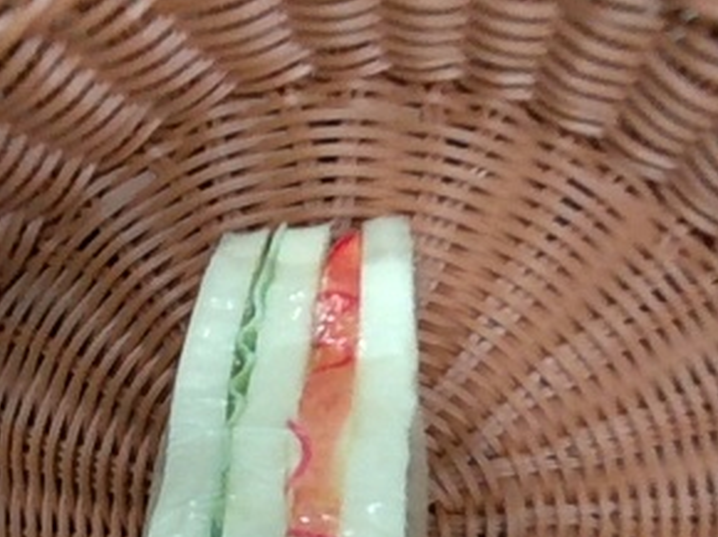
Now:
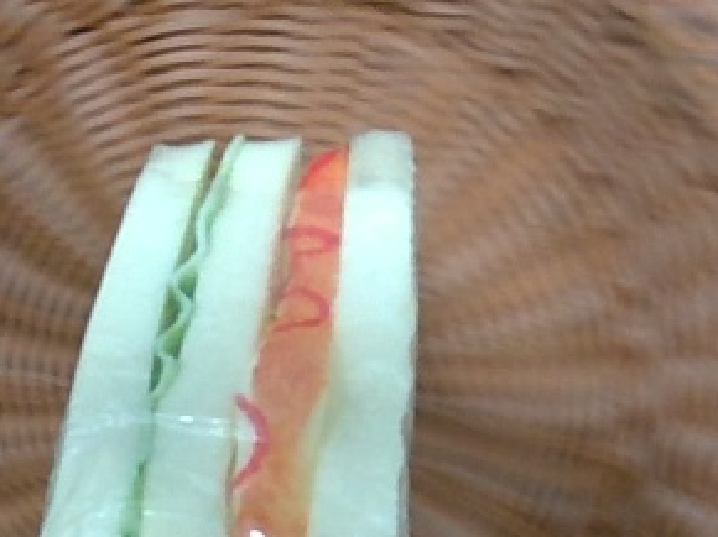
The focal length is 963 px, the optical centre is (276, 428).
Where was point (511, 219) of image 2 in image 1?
[666, 389]
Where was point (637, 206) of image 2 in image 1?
out of view
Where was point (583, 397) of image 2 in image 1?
out of view
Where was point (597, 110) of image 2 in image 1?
out of view
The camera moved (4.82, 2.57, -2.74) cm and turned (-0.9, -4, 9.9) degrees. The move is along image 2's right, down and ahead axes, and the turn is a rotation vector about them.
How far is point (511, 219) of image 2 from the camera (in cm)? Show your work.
Match in image 1: (666, 389)
Lens distortion: small
Corrected for the turn = (666, 389) rotated by (0.9, 4, -9.9) degrees = (732, 298)
Shift in x = 732 − 511 = 221 px
Pixels from centre = 732 − 276 = 456 px
Depth = (focal length × move right − pixels from centre × move ahead) / shift = (963 × 4.82 − 456 × (-2.74)) / 221 = (4641.66 − (-1249.44)) / 221 = 5891.1 / 221 = 26.7 cm
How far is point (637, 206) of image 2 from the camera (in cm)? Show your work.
Match in image 1: out of view, so can't triangulate
Depth ≈ 25.0 cm
